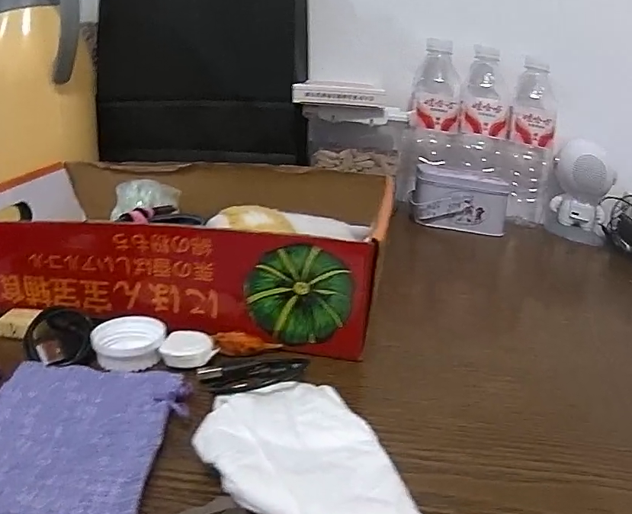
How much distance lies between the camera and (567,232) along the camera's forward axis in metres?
0.697

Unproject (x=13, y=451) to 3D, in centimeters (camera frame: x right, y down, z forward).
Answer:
(-13.0, 7.9, 20.8)

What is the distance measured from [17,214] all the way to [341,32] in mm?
474

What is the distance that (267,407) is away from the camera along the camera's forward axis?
0.777ft

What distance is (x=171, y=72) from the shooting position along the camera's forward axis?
654 mm

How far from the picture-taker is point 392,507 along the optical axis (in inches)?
7.52

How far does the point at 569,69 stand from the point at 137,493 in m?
0.739

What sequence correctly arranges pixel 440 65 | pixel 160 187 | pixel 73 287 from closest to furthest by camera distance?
pixel 73 287 < pixel 160 187 < pixel 440 65

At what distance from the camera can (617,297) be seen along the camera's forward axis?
1.617 ft

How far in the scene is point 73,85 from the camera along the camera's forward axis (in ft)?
1.814

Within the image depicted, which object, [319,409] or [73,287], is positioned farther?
[73,287]

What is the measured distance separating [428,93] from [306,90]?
0.615ft

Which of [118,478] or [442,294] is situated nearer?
[118,478]

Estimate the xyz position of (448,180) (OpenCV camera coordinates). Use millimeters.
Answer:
(149, -90, 626)

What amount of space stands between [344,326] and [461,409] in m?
0.077

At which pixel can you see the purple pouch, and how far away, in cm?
(54, 464), 20.2 cm

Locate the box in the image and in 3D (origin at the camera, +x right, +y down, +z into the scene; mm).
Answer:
(145, 293), at (-99, 19, 322)

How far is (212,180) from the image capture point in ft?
1.735

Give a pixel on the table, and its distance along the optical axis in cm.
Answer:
(541, 404), 29.1 cm

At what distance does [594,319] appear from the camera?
429mm
